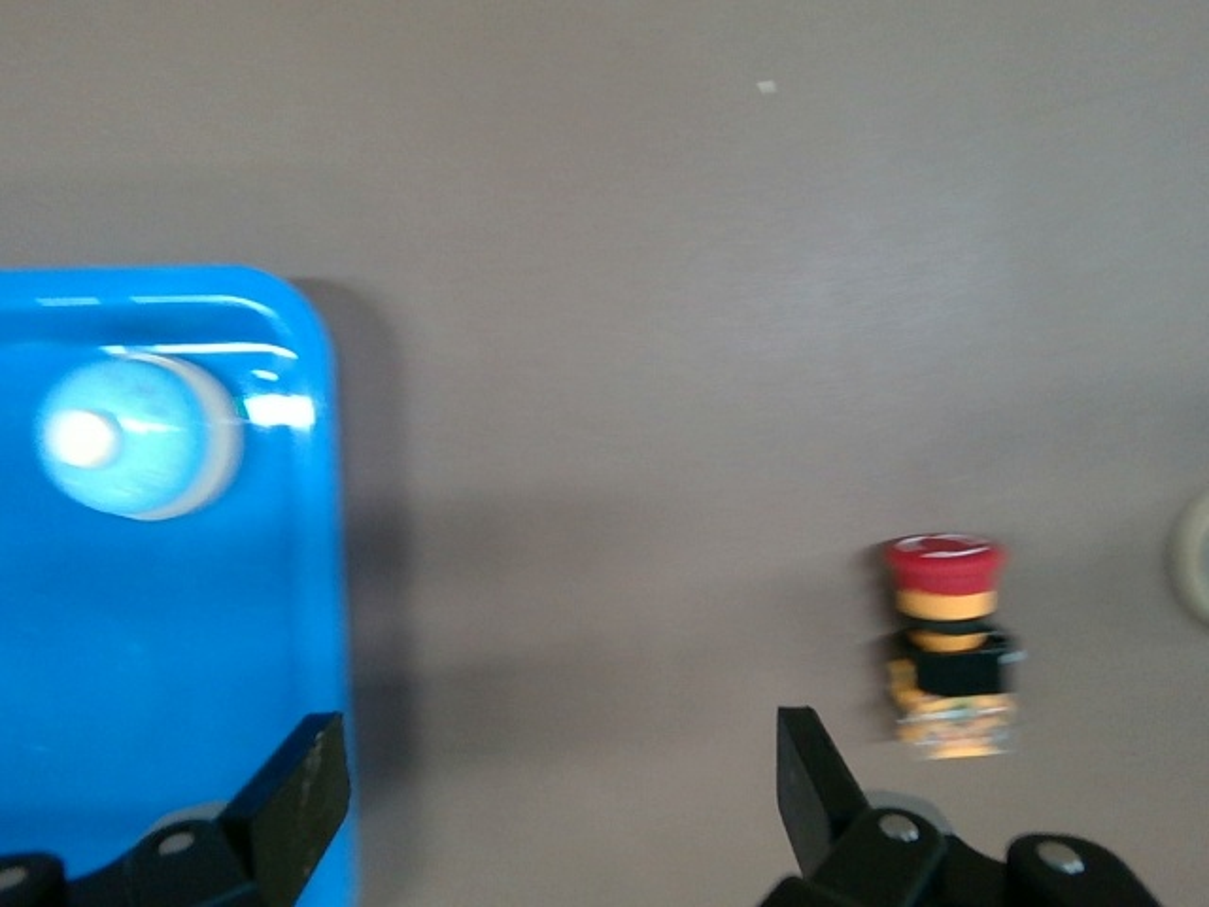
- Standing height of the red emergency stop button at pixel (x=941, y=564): 1.2 inches
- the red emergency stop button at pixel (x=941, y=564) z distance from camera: 10.2 inches
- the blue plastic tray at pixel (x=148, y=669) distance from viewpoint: 11.6 inches
